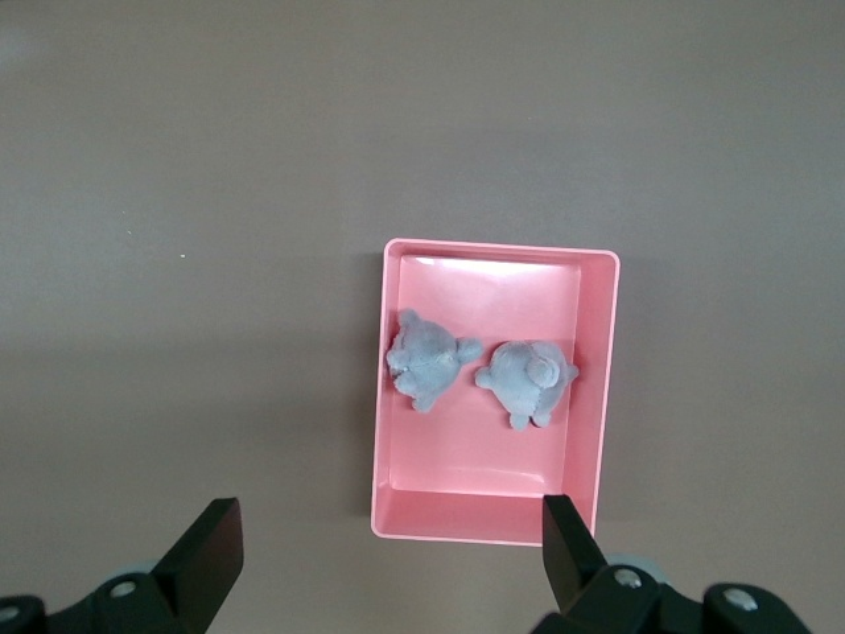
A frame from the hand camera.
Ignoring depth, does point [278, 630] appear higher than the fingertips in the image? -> No.
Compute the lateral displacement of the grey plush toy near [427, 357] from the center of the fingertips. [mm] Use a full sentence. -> The side-to-side move that centers the gripper on the grey plush toy near [427, 357] is 16mm right.
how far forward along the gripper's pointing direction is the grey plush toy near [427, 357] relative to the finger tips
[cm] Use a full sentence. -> In the pointing direction, the distance still to close between the jaws and the grey plush toy near [427, 357] is 38.9cm.
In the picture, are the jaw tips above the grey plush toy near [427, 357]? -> No.
